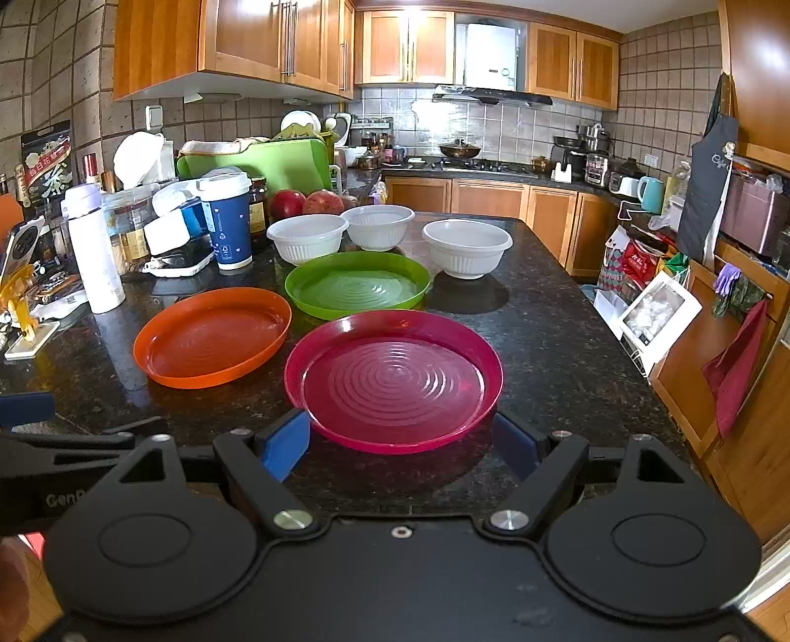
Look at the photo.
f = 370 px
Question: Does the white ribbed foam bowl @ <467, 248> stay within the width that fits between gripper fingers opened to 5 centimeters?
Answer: No

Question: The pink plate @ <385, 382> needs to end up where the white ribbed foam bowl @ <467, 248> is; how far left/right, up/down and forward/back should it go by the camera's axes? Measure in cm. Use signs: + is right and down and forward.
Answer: [+10.1, -15.2, +14.8]

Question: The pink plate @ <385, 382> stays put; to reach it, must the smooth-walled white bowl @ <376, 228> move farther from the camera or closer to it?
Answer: closer

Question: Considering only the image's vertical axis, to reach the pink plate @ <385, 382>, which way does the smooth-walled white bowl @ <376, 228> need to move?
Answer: down

